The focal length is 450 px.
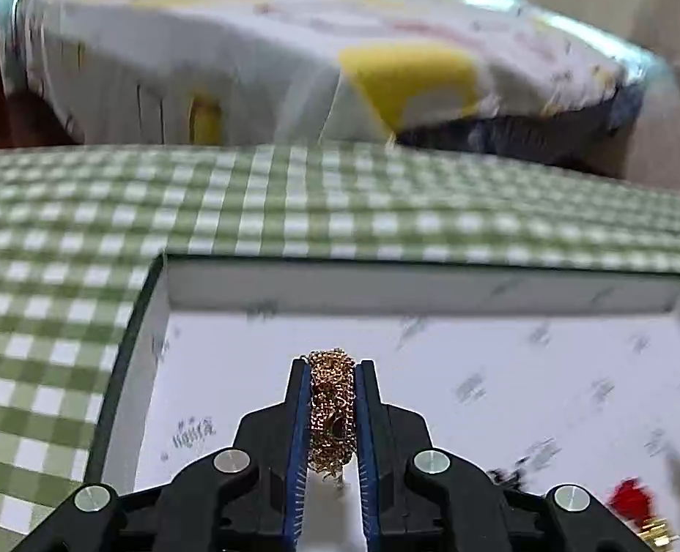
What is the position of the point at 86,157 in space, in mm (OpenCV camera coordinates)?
(-245, -113, 377)

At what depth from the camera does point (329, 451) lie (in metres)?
0.12

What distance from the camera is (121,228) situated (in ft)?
0.87

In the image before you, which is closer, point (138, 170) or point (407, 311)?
point (407, 311)

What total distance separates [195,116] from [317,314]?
453 millimetres

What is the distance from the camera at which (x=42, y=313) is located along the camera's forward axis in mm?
205

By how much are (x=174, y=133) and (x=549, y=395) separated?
0.61 m

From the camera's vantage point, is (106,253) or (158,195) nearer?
(106,253)

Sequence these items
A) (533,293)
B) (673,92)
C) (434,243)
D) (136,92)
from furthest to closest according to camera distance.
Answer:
1. (673,92)
2. (136,92)
3. (434,243)
4. (533,293)

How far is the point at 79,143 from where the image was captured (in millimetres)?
1037

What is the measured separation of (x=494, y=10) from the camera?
4.047 feet

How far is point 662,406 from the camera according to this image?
0.20m

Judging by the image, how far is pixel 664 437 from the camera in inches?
7.20

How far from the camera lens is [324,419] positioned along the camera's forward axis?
11.9 centimetres

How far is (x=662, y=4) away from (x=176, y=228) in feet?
5.36

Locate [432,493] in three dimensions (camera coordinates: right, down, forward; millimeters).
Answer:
(16, 37, 70)

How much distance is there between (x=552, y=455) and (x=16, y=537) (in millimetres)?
228

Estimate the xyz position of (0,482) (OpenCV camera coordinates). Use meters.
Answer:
(-0.140, 0.087, 0.133)

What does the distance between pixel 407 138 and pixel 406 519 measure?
455 mm

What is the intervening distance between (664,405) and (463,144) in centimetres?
42.7

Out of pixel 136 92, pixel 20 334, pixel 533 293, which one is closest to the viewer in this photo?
pixel 20 334

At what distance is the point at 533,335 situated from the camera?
232mm

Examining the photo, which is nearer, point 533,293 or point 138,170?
point 533,293
